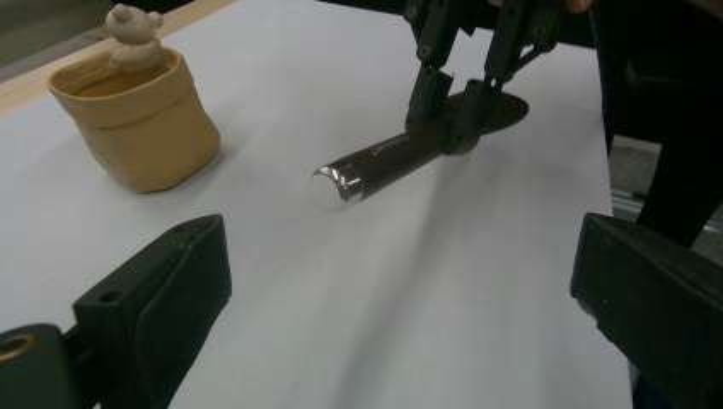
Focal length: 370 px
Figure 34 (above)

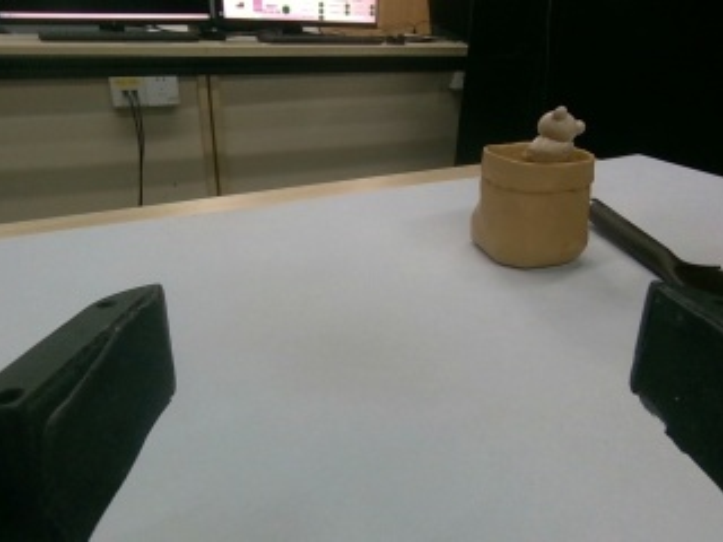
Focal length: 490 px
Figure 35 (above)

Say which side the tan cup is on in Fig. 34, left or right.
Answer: Left
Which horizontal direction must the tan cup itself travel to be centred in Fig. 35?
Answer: Left
